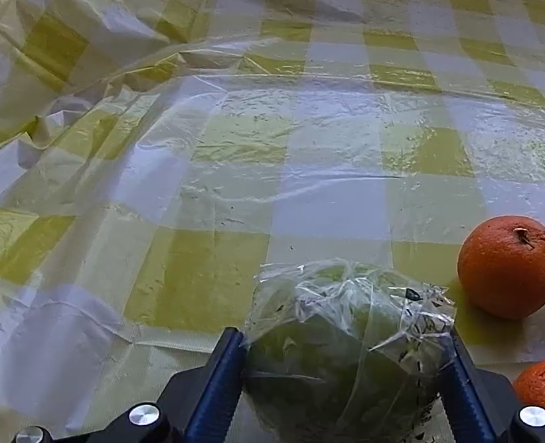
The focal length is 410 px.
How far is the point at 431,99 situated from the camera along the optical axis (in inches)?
11.61

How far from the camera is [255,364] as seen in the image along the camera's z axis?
103 millimetres

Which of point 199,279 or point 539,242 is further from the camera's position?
point 199,279

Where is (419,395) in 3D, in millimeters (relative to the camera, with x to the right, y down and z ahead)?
(36, 44, 91)

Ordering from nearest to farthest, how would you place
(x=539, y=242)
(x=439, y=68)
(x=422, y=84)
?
(x=539, y=242) < (x=422, y=84) < (x=439, y=68)

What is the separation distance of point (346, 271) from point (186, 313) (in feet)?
0.27

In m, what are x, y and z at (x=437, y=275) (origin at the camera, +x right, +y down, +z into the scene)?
(0.074, 0.025, 0.173)

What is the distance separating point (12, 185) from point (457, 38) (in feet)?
1.51

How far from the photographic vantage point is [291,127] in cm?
26.5

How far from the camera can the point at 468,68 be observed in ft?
1.15

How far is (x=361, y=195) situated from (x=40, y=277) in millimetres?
165

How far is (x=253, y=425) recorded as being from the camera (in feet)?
0.43

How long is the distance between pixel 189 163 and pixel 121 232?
0.07m

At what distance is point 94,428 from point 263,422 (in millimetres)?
65

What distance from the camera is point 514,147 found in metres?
0.25

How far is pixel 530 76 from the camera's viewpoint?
351 millimetres

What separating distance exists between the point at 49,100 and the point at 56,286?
0.23 meters

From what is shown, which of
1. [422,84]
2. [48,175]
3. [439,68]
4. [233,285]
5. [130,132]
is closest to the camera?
[233,285]

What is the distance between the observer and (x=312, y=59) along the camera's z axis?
355 mm

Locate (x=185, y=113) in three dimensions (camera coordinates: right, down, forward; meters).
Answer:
(-0.063, -0.076, 0.280)

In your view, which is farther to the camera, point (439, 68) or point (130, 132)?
point (439, 68)

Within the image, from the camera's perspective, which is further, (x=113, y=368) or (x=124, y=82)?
(x=124, y=82)

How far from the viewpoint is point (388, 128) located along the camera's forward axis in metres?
0.26
